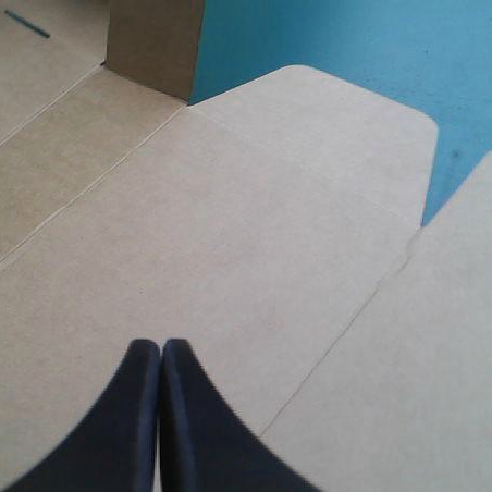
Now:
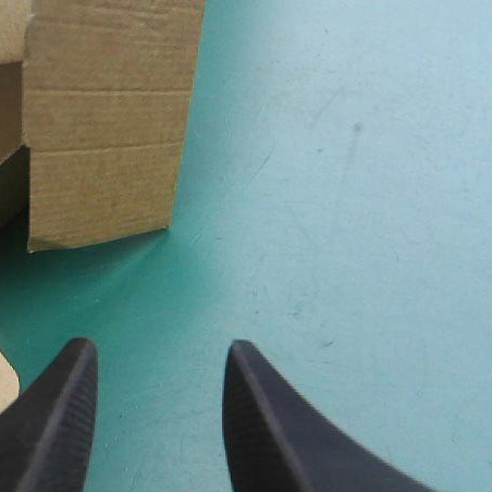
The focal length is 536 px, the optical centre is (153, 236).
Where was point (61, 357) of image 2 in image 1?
on the gripper
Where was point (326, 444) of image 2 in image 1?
on the gripper
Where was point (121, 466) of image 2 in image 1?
hidden
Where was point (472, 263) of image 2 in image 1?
out of view
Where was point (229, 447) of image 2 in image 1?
on the gripper
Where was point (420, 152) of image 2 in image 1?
out of view
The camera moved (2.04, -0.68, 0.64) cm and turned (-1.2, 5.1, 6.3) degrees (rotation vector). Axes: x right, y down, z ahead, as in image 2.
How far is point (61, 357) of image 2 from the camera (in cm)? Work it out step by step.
Same point in image 1: it moves with the camera, so can't triangulate
Depth by eye ≈ 10.7 cm
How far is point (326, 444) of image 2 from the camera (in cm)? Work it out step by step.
Same point in image 1: it moves with the camera, so can't triangulate
Depth by eye ≈ 7.9 cm
